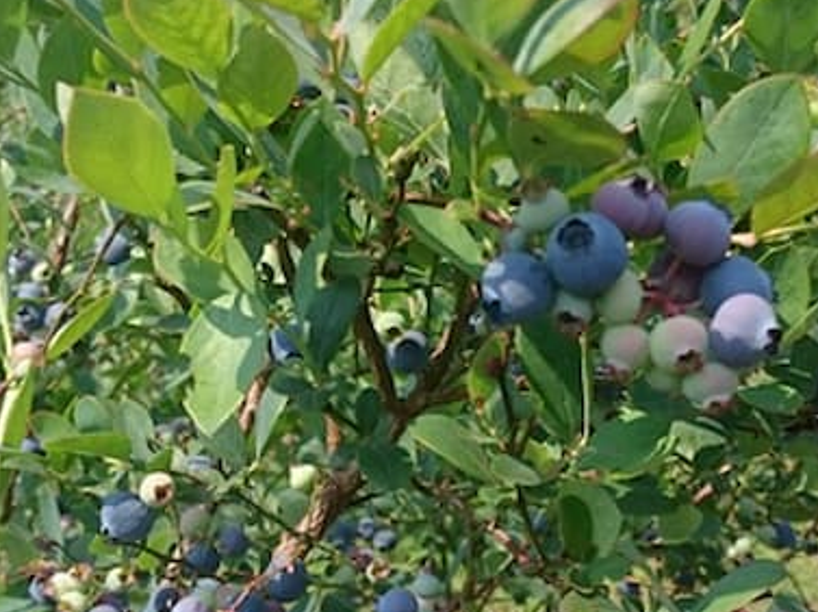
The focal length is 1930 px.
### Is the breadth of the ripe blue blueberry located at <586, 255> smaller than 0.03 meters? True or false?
True.

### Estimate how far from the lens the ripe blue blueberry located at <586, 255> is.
It's about 35.9 centimeters away.

